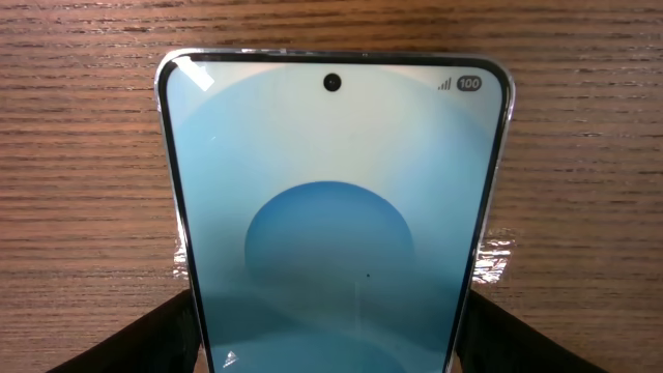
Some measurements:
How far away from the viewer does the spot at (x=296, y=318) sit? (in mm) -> Around 86 mm.
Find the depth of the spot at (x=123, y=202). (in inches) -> Around 3 in.
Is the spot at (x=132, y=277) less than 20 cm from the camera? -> Yes.
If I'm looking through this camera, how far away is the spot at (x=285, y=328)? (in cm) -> Around 9 cm.
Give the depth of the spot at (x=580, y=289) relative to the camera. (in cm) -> Around 10 cm.
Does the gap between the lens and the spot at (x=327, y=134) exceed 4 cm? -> Yes.
